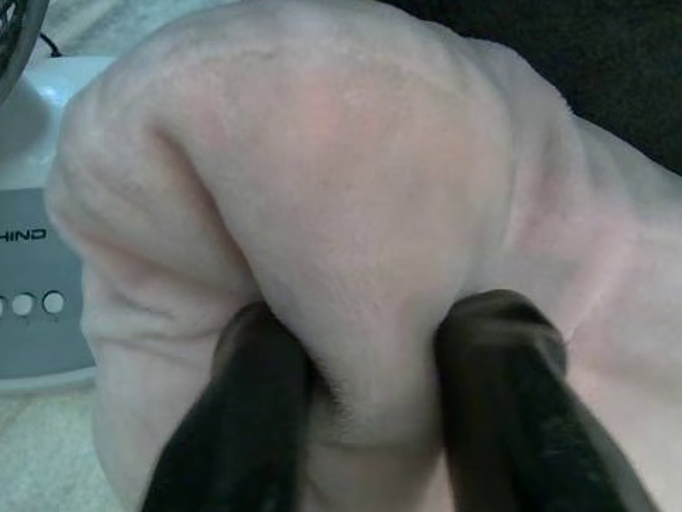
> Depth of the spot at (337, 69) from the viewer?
67 mm.
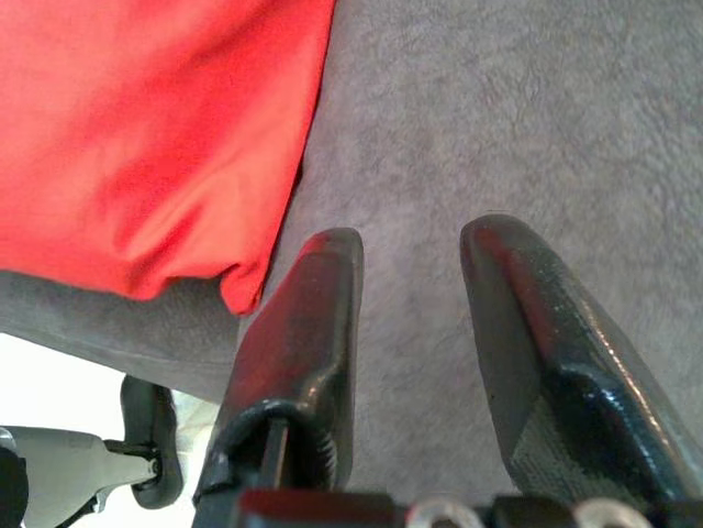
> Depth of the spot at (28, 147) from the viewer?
162 mm.
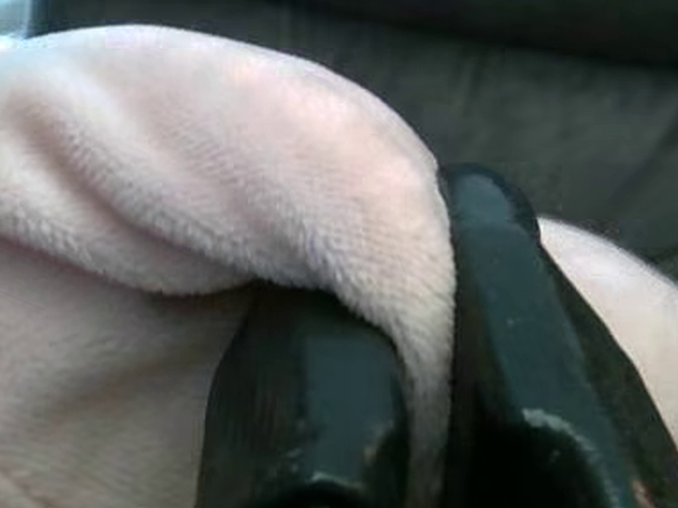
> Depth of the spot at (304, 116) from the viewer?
66 mm.
